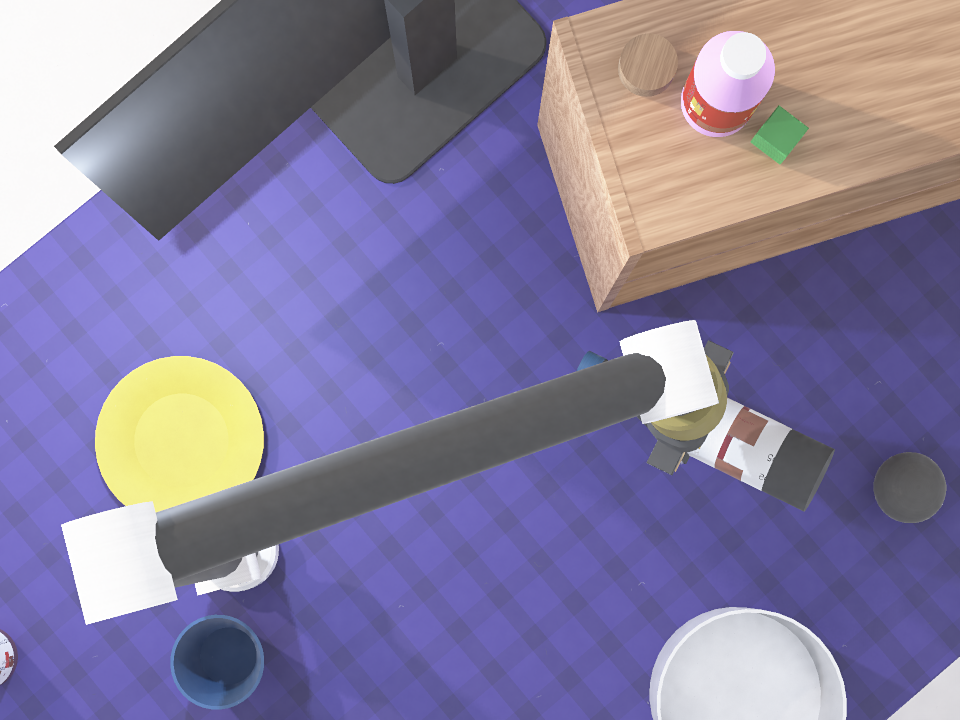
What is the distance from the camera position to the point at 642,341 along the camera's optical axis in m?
1.296

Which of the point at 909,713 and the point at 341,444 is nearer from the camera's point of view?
the point at 341,444

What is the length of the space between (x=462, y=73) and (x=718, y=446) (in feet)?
1.519

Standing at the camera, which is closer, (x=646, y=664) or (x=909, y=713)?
(x=646, y=664)

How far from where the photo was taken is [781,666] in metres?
1.689

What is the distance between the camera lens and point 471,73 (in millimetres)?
1734

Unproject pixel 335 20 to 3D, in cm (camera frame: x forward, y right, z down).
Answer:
(142.9, -11.6, -27.2)

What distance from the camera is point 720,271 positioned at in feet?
5.629

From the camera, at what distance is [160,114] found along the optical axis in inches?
51.02

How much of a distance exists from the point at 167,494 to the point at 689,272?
1.779ft

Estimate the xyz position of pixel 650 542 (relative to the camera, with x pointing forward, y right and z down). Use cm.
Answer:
(170.3, 16.3, 17.4)

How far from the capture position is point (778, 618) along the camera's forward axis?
1633mm

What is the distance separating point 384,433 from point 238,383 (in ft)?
0.482

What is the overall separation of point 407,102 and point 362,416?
30.7 centimetres

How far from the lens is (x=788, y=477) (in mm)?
1514

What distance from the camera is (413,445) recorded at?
1192mm

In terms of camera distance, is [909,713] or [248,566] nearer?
[248,566]
